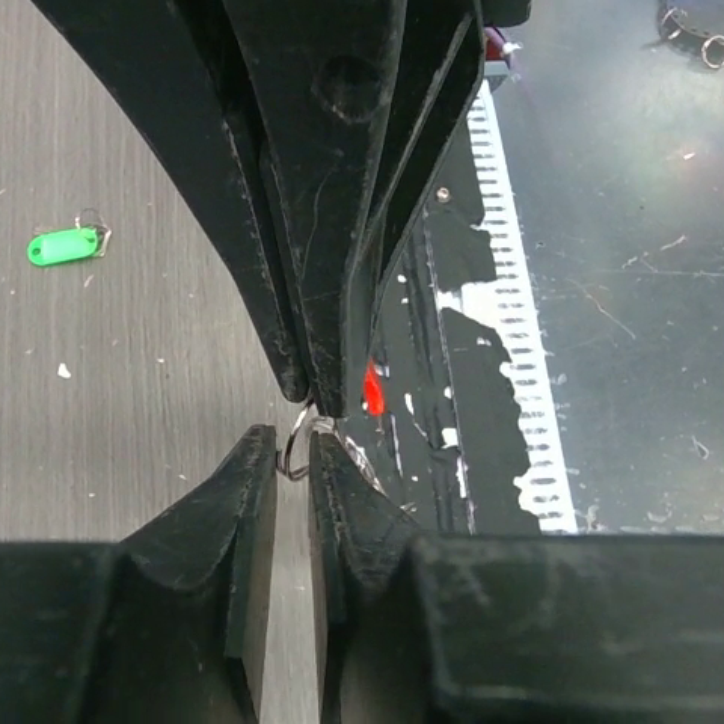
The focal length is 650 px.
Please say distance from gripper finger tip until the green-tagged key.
34.9 cm from the fingertips.

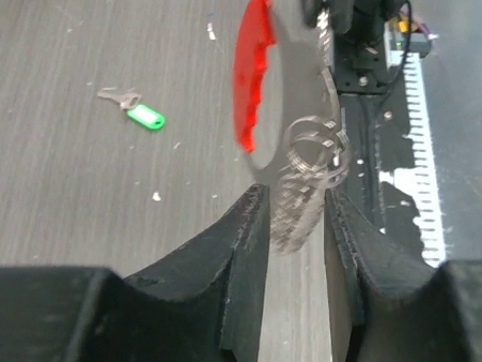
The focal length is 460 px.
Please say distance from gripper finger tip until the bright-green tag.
42.9 cm from the fingertips.

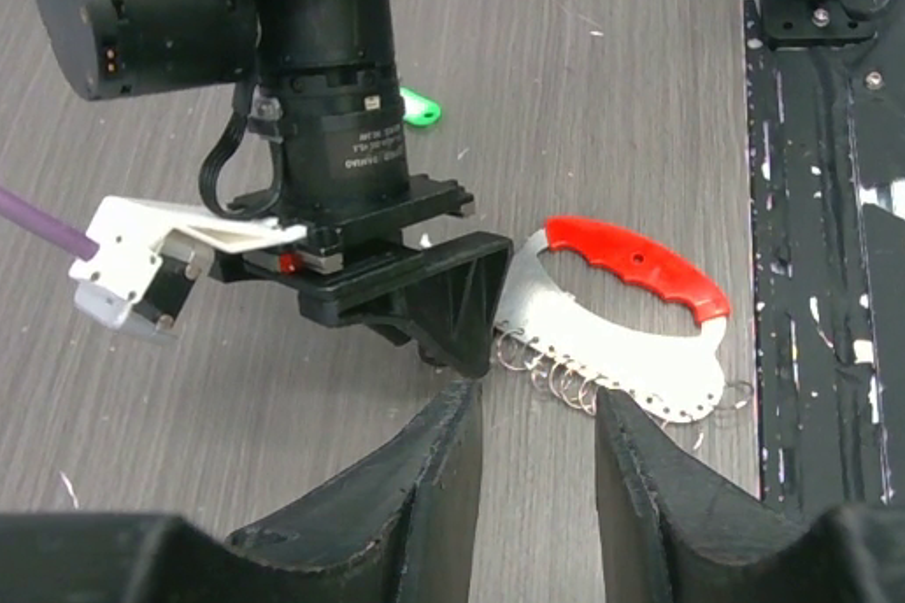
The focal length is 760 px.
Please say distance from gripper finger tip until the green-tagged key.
37.6 cm from the fingertips.

